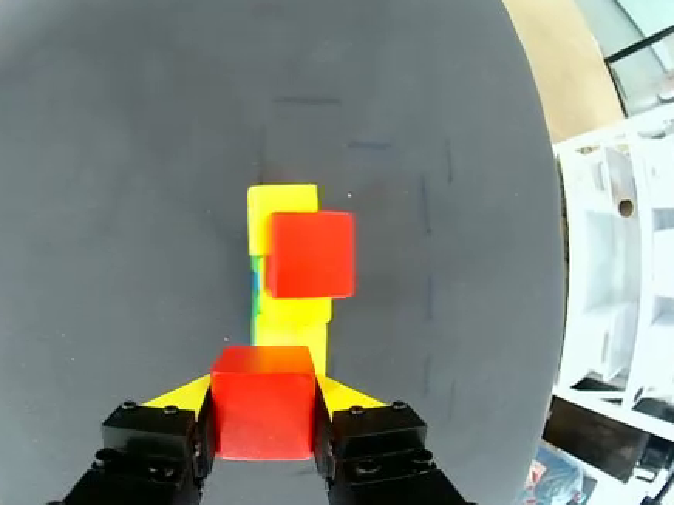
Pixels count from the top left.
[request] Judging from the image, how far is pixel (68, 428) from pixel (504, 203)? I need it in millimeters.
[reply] approx. 440 mm
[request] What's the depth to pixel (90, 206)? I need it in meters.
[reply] approx. 0.184 m
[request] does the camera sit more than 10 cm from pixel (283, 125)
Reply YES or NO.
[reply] YES
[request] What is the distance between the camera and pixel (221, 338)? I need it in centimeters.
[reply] approx. 21.2 cm
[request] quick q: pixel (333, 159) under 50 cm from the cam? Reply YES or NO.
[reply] YES
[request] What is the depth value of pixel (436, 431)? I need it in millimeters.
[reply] approx. 264 mm
